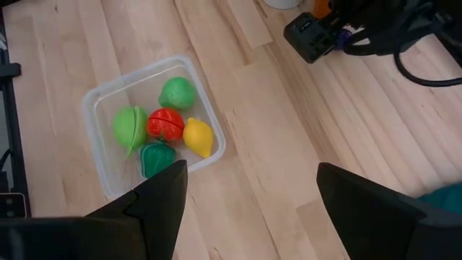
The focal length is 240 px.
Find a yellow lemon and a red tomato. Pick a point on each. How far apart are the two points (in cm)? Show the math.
Yellow lemon: at (198, 136), depth ≈ 33.6 cm
Red tomato: at (167, 123), depth ≈ 32.8 cm
Offset in the image plane ≈ 4.7 cm
Depth offset = 33.6 − 32.8 = 0.8 cm
Straight-line distance = √(offset in the image plane² + depth offset²) = √(4.7² + 0.8²) = 4.8 cm
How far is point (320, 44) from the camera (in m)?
0.276
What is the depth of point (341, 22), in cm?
28.4
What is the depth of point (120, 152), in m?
0.378
